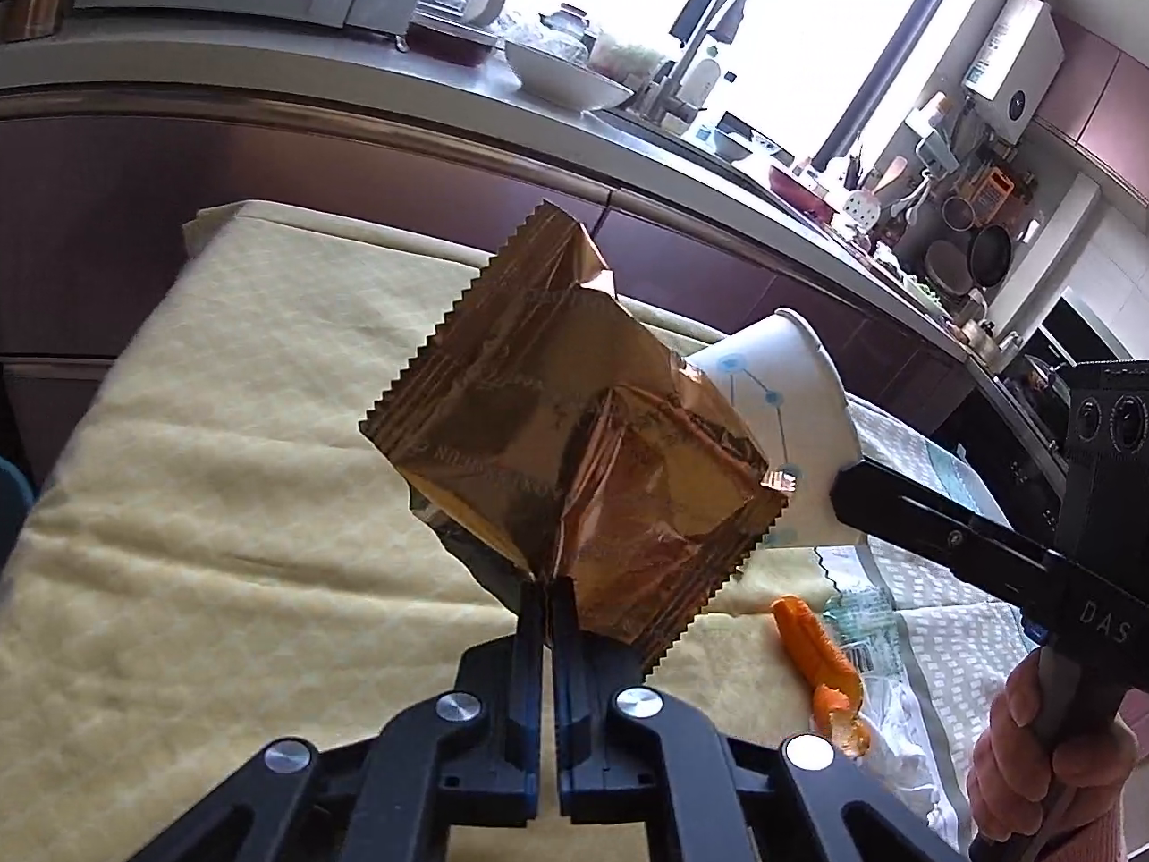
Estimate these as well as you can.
> Left or right: which way does the paper cup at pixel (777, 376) travel to reach the snack wrapper in this shot?
left
> Which is it for the snack wrapper to reach the paper cup: farther from the camera, or closer to it?
farther
> Does the snack wrapper span more than 2.5 centimetres in width?
yes
